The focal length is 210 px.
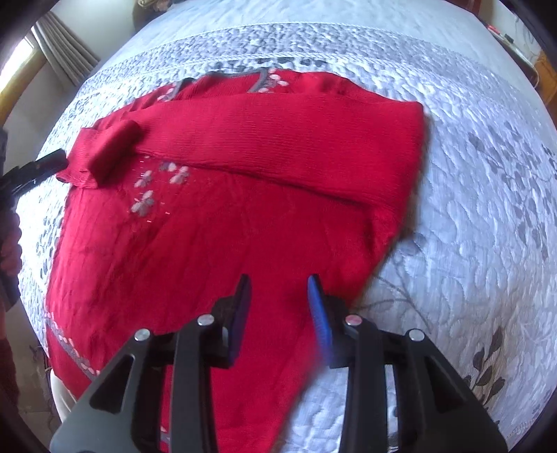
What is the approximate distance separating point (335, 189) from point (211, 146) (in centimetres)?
13.0

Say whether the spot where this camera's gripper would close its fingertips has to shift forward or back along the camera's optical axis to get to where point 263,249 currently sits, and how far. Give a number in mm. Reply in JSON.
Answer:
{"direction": "forward", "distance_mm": 29}

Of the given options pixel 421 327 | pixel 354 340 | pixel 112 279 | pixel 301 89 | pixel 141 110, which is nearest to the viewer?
pixel 354 340

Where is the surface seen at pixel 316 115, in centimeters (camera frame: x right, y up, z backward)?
(3.6, 11.1, -18.6)

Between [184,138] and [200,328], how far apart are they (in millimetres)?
213

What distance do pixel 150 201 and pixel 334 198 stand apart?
18.4 cm

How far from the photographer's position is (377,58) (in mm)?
214

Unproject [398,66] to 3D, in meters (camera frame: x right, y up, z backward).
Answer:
(0.168, 0.229, -0.200)

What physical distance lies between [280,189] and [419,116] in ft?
0.52

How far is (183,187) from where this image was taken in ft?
0.63

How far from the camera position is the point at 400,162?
146 mm

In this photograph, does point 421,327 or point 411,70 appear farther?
point 411,70

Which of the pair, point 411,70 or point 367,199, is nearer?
point 367,199

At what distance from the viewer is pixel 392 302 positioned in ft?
0.42

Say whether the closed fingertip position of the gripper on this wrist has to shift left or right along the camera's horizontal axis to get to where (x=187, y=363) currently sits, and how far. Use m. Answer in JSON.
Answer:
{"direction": "left", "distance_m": 0.031}

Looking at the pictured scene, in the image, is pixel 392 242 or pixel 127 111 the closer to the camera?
pixel 392 242

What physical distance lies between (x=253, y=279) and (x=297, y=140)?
0.413 feet

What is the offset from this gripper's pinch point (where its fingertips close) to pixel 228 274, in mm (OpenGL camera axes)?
(-40, 2, -27)

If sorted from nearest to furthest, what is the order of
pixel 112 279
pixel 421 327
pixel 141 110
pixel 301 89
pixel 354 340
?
pixel 354 340 → pixel 421 327 → pixel 112 279 → pixel 301 89 → pixel 141 110

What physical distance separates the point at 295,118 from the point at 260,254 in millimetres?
134

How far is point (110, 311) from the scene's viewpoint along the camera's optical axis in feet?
0.53

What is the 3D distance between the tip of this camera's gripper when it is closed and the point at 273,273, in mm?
23

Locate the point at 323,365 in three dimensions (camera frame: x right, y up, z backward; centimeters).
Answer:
(3.0, -9.4, -12.4)

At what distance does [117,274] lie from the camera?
17.4cm

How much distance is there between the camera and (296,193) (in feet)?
0.55

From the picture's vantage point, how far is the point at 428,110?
170 millimetres

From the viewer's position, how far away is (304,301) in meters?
0.14
